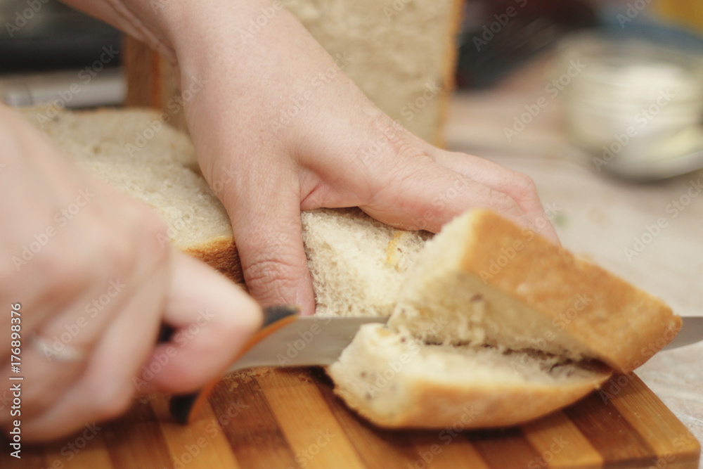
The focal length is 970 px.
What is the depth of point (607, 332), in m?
0.346
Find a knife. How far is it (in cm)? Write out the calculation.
Location: (320, 348)
Edge pixels: (159, 339), (699, 318)
Size in pixels = √((699 − 159)² + (339 − 318)²) = 540 px
Real size ≈ 19.0 cm
Depth = focal length × real size ÷ size in pixels = 970 × 19.0 ÷ 540 = 34.1 cm
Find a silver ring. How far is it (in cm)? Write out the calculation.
Location: (57, 351)
Edge pixels: (29, 342), (84, 358)
Size in pixels = √((84 − 29)² + (358 − 342)²) = 57 px
Real size ≈ 1.6 cm
Depth = focal length × real size ÷ size in pixels = 970 × 1.6 ÷ 57 = 27.2 cm
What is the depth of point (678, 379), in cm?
43.3
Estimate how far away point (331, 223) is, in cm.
39.8
